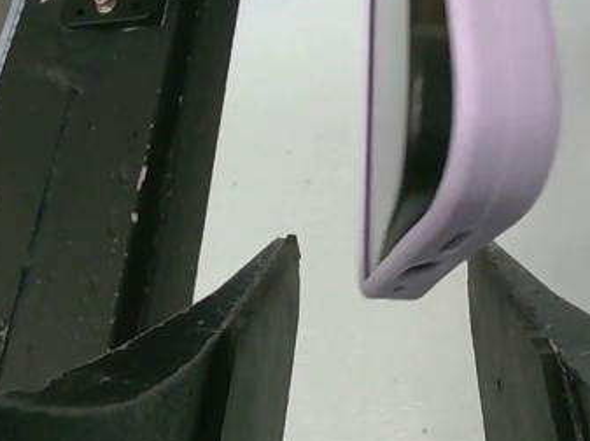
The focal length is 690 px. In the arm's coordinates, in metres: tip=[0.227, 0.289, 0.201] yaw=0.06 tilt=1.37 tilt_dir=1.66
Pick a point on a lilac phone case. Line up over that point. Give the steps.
Lilac phone case: at (498, 13)
Spot straight below the gripper: (447, 398)
Offset right in the picture ≈ 0.026 m
Offset up in the picture ≈ -0.007 m, ignoring height (the point only appears above the landing spot because of the viewpoint)
Picture right, in the arm's axes = (cos(yaw), sin(yaw)) = (cos(0.06), sin(0.06)) = (0.998, 0.060)
Picture up, in the arm's axes = (-sin(yaw), cos(yaw)) = (-0.060, 0.998)
Move = offset right · picture right + offset up · picture up = 0.026 · (0.998, 0.060) + (-0.007) · (-0.060, 0.998) = (0.026, -0.005) m
Goal = tip + move = (0.227, 0.289) + (0.026, -0.005) = (0.253, 0.284) m
Length of the move = √(0.026² + (-0.005)²) = 0.026 m
Lined up already (within 0.02 m)? 0.026 ≥ 0.02, so no
